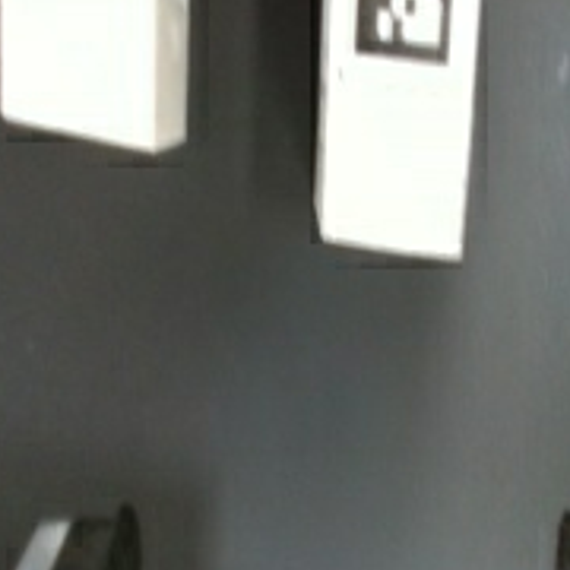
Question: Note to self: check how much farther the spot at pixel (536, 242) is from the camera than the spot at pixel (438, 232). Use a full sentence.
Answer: Along the viewing axis, the spot at pixel (536, 242) lies beyond the spot at pixel (438, 232) by 34 mm.

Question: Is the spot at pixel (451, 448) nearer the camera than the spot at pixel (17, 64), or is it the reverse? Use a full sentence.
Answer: Of the spot at pixel (451, 448) and the spot at pixel (17, 64), the shallower in depth is the spot at pixel (17, 64).

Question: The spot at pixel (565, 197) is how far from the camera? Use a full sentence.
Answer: The photo places the spot at pixel (565, 197) at a depth of 134 mm.

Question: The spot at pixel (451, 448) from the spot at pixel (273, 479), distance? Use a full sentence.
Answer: The 3D distance between the spot at pixel (451, 448) and the spot at pixel (273, 479) comes to 52 mm.

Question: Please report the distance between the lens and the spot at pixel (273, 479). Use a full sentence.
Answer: Seen from the camera, the spot at pixel (273, 479) lies at a depth of 145 mm.

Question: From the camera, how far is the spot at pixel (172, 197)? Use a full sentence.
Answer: Along the camera's viewing axis, the spot at pixel (172, 197) is 135 mm out.

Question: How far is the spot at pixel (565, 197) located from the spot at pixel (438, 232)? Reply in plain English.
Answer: Straight-line distance, the spot at pixel (565, 197) to the spot at pixel (438, 232): 56 mm.

